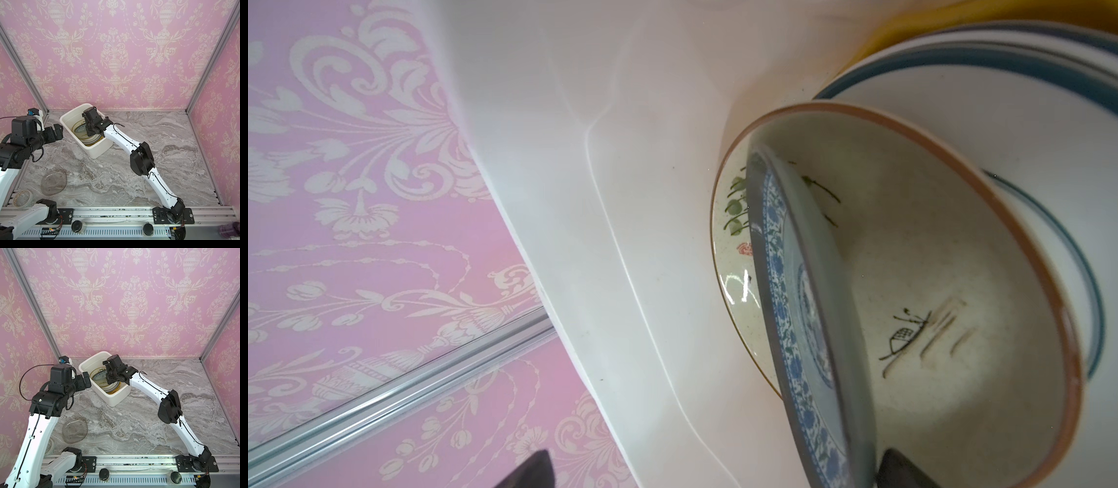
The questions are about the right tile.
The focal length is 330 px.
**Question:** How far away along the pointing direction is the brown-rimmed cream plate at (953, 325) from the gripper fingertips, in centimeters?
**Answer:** 4.3 cm.

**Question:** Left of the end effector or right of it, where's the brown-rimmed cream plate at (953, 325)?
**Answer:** Right.

